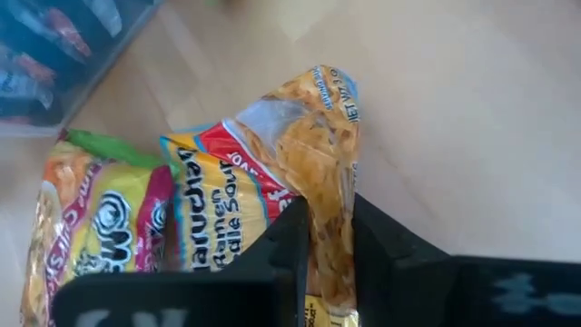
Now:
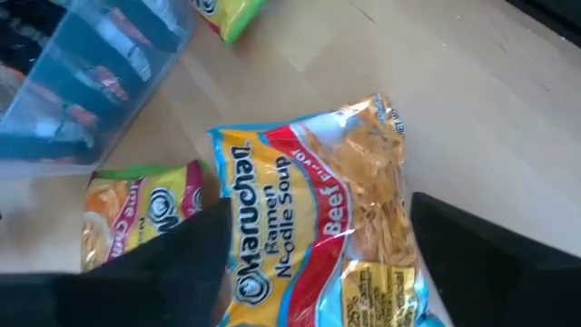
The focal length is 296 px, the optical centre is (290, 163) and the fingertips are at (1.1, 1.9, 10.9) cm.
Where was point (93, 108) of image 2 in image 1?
[47, 62]
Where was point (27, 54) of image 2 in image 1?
out of view
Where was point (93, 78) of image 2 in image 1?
[47, 24]
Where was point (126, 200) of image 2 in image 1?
[80, 185]
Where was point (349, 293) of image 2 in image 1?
out of view
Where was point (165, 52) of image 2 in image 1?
[139, 2]
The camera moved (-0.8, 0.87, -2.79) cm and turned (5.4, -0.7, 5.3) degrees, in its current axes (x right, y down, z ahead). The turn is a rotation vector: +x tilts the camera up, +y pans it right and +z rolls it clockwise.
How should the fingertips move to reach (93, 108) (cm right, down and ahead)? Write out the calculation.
In image 1: (47, 62)
Lens distortion: small
Without the rotation = (47, 62) rotated by (-5.4, 0.7, -5.3) degrees = (52, 115)
Shift in x = 52 - 93 = -41 px
Pixels from centre = 52 - 290 = -238 px
Depth = (focal length · move right - pixels from centre · move ahead) / shift = (296 · (-0.8) - (-238) · (-2.79)) / (-41) = (-236.8 - 664.02) / (-41) = -900.82 / (-41) = 22.0 cm
Right of the camera ≈ -14.8 cm
Down from the camera ≈ -4.1 cm
From the fingertips = (right, down, depth) - fingertips = (-14.8, -4.1, 22.0) - (1.1, 1.9, 10.9) = (-15.9, -6.0, 11.1) cm
Is that point where the fingertips would close? no
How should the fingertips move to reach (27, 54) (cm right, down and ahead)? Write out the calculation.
In image 1: out of view, so can't triangulate
Estimated depth ≈ 18.3 cm
Right of the camera ≈ -16.4 cm
Down from the camera ≈ -6.8 cm
From the fingertips = (right, down, depth) - fingertips = (-16.4, -6.8, 18.3) - (1.1, 1.9, 10.9) = (-17.5, -8.7, 7.4) cm
Is that point where the fingertips would close? no
